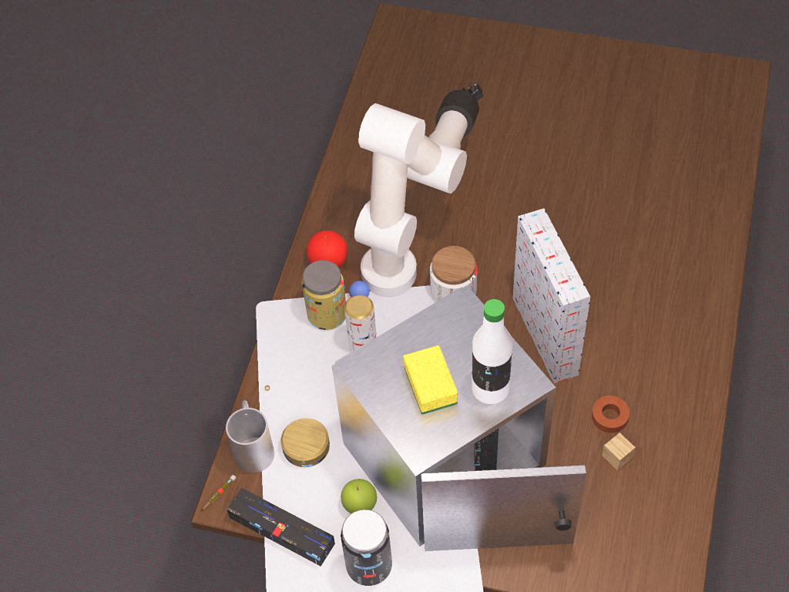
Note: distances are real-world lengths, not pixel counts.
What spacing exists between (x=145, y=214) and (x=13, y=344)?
0.50m

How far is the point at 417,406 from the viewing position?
208.7cm

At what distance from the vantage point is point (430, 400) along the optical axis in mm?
2051

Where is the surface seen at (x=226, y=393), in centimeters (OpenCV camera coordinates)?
(-41.3, 24.0, 324.1)

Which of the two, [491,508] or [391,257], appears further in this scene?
[391,257]

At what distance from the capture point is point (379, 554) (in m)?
2.11

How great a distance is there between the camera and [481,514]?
2121mm

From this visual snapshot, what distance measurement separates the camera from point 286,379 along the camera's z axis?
2439 mm

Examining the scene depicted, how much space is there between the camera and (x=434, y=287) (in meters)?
2.48

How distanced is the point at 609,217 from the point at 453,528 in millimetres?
782

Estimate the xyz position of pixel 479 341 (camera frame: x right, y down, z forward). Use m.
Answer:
(0.127, 0.067, 1.966)

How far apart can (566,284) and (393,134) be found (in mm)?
388

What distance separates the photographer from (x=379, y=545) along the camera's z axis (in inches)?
82.43

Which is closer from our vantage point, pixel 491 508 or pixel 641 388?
pixel 491 508

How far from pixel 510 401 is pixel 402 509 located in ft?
0.94

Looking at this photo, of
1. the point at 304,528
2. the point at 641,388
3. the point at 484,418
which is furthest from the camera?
the point at 641,388

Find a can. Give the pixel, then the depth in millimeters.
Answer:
[360, 321], 2356 millimeters

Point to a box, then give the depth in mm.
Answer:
(549, 295), 2263 mm

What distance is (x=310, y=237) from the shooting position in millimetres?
2624
